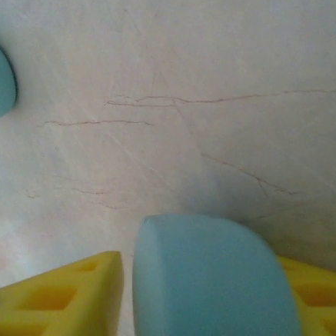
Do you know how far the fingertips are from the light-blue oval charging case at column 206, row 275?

approx. 4.0 cm

